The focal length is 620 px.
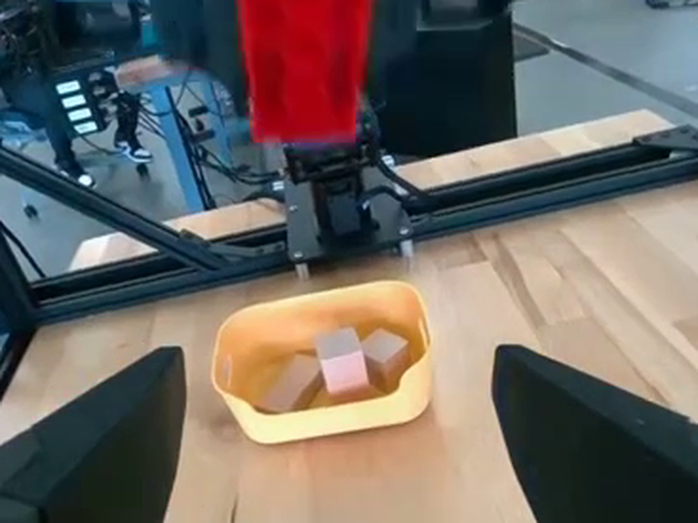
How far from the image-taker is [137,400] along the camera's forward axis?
3.06 inches

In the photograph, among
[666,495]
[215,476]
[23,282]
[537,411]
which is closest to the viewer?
[666,495]

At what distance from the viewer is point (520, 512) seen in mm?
363

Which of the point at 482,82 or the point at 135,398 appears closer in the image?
the point at 135,398

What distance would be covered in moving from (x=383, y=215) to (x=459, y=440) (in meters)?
0.272

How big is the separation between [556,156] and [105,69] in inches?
59.11

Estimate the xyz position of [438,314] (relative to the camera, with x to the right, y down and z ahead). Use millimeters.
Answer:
(74, 45, 529)

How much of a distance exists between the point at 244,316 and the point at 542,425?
1.306 feet

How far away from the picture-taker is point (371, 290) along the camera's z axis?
0.475 metres

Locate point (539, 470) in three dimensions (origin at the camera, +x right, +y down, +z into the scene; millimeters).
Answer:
(28, 32, 95)

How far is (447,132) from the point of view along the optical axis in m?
2.569

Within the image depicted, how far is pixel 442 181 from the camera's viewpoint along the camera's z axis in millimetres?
725

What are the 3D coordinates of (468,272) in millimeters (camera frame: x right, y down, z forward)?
(107, 10, 572)

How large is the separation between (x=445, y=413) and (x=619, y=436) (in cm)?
37.0

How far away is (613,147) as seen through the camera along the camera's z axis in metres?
0.681

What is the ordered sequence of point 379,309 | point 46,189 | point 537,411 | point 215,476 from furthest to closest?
point 46,189 → point 379,309 → point 215,476 → point 537,411

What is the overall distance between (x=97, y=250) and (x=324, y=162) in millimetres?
334

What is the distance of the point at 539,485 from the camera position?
0.313ft

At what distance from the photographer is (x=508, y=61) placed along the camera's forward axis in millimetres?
2517

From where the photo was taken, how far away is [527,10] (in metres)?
4.658

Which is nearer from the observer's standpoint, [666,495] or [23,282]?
[666,495]

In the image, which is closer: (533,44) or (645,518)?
(645,518)

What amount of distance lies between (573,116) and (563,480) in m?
3.084
